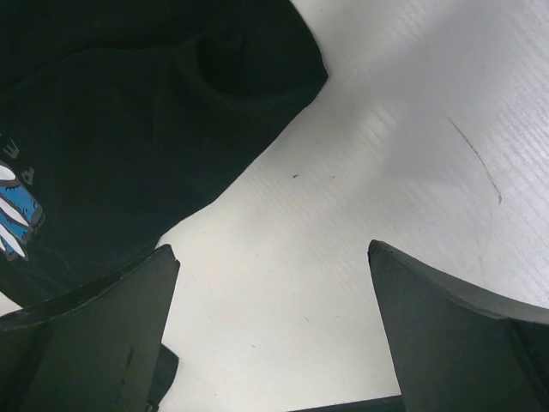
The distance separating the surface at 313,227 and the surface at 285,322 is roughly 9.9 centimeters.
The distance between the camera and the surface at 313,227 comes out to 21.3 centimeters.
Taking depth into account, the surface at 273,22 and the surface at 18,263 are 49.8 centimeters apart.
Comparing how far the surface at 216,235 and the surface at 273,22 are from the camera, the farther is the surface at 216,235.
